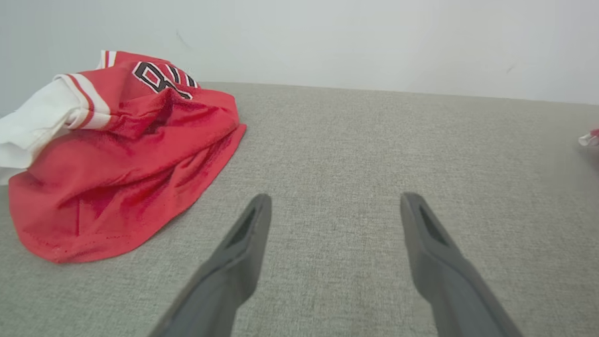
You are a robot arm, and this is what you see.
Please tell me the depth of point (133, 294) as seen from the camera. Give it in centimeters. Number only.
18.4
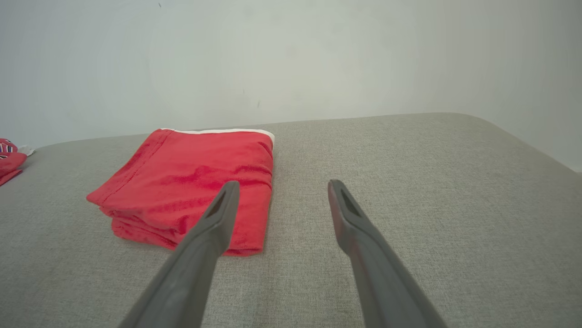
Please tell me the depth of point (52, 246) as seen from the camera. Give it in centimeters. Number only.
21.8
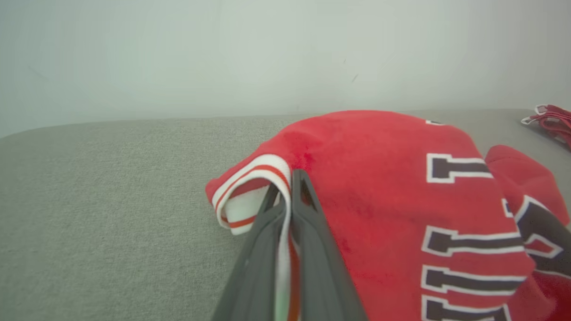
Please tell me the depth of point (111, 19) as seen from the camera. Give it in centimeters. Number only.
34.9
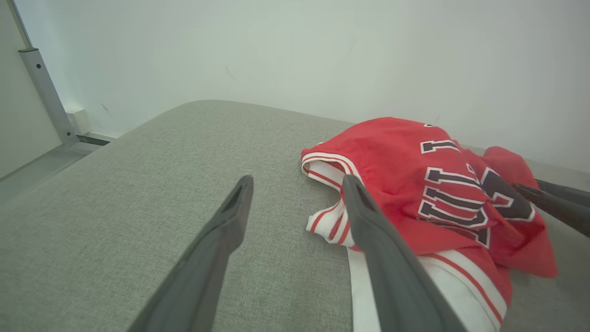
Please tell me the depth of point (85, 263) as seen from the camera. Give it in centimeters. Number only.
16.7
